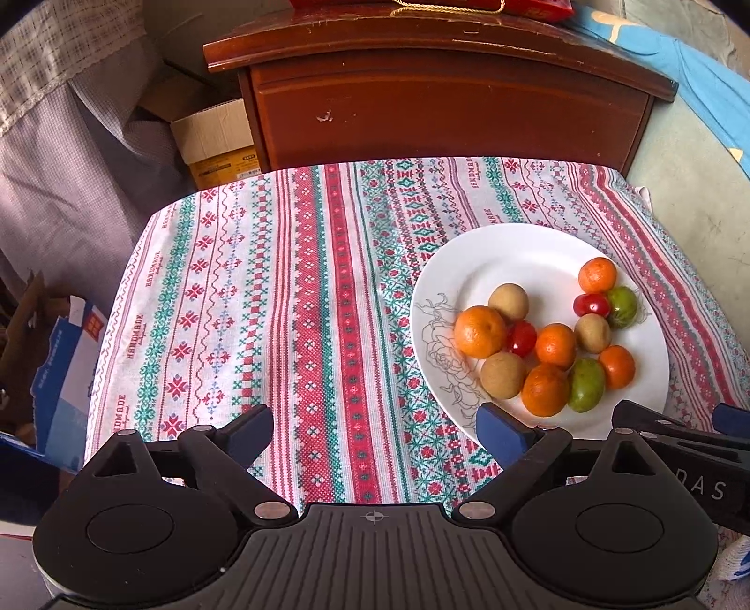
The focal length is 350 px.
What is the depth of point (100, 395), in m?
0.20
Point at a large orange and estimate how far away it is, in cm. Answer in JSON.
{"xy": [480, 331], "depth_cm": 20.0}
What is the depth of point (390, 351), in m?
0.23
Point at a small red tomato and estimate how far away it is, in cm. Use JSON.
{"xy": [521, 335], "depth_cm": 20.8}
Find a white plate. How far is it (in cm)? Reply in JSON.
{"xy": [543, 259], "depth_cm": 26.3}
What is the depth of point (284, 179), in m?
0.30
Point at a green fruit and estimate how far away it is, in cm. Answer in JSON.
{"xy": [587, 373], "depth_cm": 18.2}
